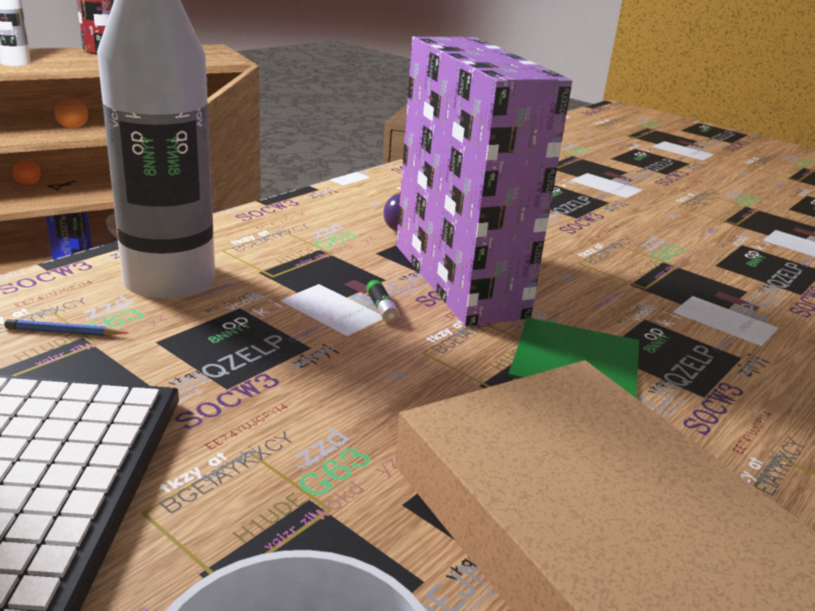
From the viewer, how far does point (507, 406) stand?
0.46 metres

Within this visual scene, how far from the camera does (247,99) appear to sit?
1795 mm

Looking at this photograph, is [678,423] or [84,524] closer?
[84,524]

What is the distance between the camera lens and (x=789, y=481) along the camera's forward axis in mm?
485

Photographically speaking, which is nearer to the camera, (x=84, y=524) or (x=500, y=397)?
(x=84, y=524)

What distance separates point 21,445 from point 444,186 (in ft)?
1.19

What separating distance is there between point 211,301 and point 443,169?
8.53 inches

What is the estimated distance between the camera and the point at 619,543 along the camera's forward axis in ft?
1.21

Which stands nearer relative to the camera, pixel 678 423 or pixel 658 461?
pixel 658 461

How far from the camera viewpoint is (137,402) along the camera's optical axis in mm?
477

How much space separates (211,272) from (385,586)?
0.45m

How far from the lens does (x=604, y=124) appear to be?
123.3 centimetres

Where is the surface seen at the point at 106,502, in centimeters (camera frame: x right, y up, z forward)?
(-15.7, -10.3, 40.5)

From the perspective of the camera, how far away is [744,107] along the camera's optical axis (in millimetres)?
1249

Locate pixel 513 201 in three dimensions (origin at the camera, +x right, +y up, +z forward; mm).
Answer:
(80, 78, 584)

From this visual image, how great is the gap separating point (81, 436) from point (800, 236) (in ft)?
2.51

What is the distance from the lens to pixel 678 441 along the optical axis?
44.5 centimetres
